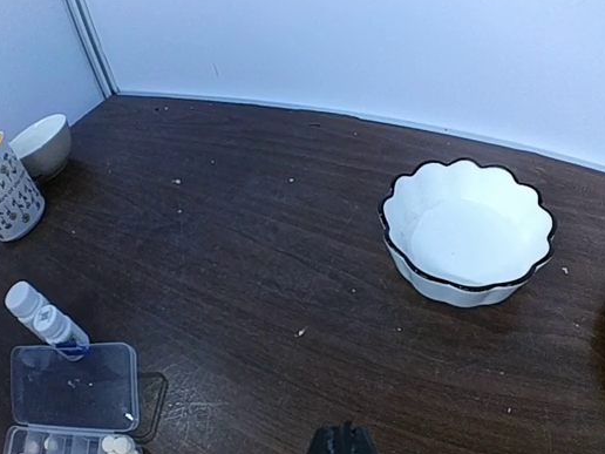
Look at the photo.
what depth is the point at 140,344 at
Use a full sentence.
=> The camera sees the point at 140,344 at a depth of 0.304 metres.
Could you work out the distance between the point at 290,129 and the point at 128,92? Use a full sentence.
=> The point at 290,129 and the point at 128,92 sit about 0.407 metres from each other.
Depth-wise, how much farther is the point at 290,129 than the point at 463,95? Use a full sentence.
=> The camera's distance to the point at 290,129 is greater than its distance to the point at 463,95 by 0.072 metres.
How far does the point at 19,210 lie from the point of view of this shot? Use a full sentence.
=> The point at 19,210 sits 0.415 metres from the camera.
Which of these is closer to the viewer: the point at 128,92 or the point at 537,343? Use a full sentence.
=> Of the point at 128,92 and the point at 537,343, the shallower in depth is the point at 537,343.
Estimate depth: the point at 293,109. Use a full sentence.
=> The depth at the point at 293,109 is 0.528 metres.
